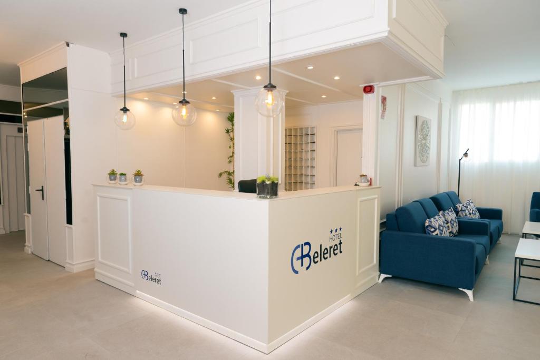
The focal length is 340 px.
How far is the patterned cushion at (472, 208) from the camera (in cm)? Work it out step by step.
Endpoints: (468, 199), (477, 219)
True span ≈ 37.2 cm
Apparent span = sqrt((477 - 468)^2 + (219 - 199)^2) = 22 px
Depth = focal length * true span / apparent span = 340 * 37.2 / 22 = 574.9 cm
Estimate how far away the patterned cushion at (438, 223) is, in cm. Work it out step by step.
Endpoints: (424, 225), (447, 225)
True span ≈ 26.8 cm
Apparent span = 447 - 424 = 23 px
Depth = focal length * true span / apparent span = 340 * 26.8 / 23 = 396.2 cm
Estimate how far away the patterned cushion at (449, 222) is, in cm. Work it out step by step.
Endpoints: (445, 209), (456, 234)
True span ≈ 36.9 cm
Apparent span = sqrt((456 - 445)^2 + (234 - 209)^2) = 27 px
Depth = focal length * true span / apparent span = 340 * 36.9 / 27 = 464.7 cm
